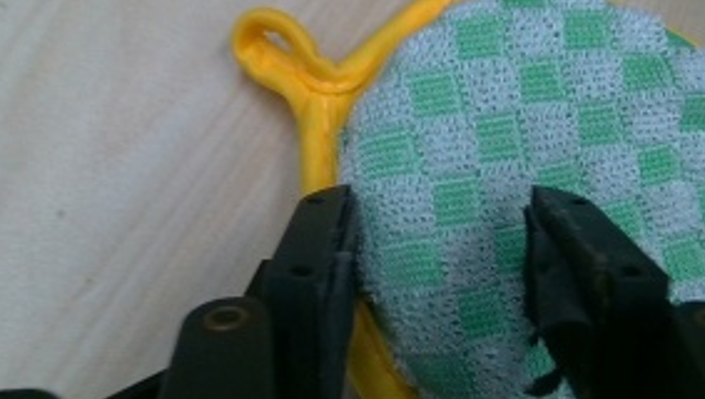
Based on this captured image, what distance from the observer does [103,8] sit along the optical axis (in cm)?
13.7

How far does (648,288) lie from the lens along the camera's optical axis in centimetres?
6.4

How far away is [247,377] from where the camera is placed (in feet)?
0.192

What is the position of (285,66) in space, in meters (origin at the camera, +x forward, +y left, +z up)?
(0.131, 0.016, 0.032)

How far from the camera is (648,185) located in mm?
112

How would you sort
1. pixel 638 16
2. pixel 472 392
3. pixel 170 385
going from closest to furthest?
pixel 170 385 < pixel 472 392 < pixel 638 16

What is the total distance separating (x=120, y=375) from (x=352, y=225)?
65 mm

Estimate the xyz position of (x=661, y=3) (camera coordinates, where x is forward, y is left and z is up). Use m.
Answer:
(0.158, -0.095, 0.060)

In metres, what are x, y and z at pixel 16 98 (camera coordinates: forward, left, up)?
(0.129, 0.076, 0.023)

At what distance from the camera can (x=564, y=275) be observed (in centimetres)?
7.6

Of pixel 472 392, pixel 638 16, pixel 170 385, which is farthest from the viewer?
pixel 638 16

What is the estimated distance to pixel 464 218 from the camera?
106 mm

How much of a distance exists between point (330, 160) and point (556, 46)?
5.7 cm

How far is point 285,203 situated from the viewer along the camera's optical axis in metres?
0.132

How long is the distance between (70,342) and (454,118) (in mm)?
94

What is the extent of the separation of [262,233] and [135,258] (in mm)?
28

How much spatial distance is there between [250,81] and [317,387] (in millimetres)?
88

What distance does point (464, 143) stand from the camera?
111mm

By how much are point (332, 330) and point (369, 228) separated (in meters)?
0.036

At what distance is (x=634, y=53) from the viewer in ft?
0.386

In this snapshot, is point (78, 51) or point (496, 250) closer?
point (496, 250)

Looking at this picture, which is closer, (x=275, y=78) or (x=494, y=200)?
(x=494, y=200)

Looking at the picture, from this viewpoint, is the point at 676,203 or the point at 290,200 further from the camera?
the point at 290,200
